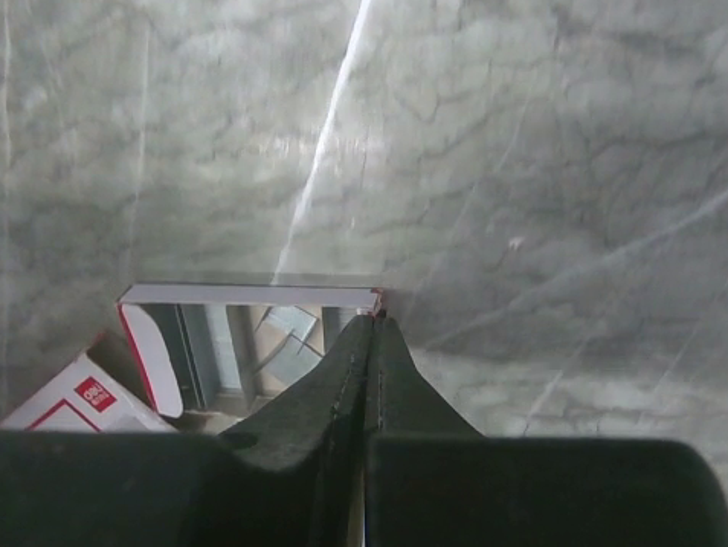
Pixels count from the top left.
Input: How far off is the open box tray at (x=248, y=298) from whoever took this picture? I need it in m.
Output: 0.153
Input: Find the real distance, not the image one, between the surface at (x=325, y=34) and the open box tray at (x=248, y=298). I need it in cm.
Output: 6.7
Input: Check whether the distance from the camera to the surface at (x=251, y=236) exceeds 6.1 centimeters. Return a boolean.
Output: True
